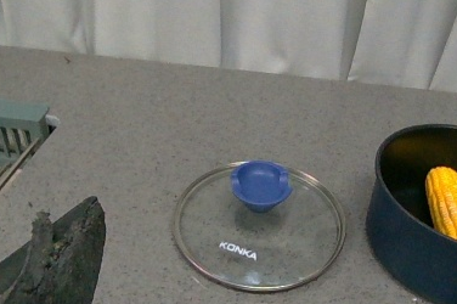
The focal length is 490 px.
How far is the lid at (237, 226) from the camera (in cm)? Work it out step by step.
True size ≈ 16.7 cm
Edges: (174, 226), (344, 226)
Apparent size = 344 − 174 = 170 px
Depth = focal length × true size ÷ apparent size = 490 × 16.7 ÷ 170 = 48.1 cm
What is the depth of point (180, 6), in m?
0.71
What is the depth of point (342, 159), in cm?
57.8
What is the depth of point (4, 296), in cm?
6.9
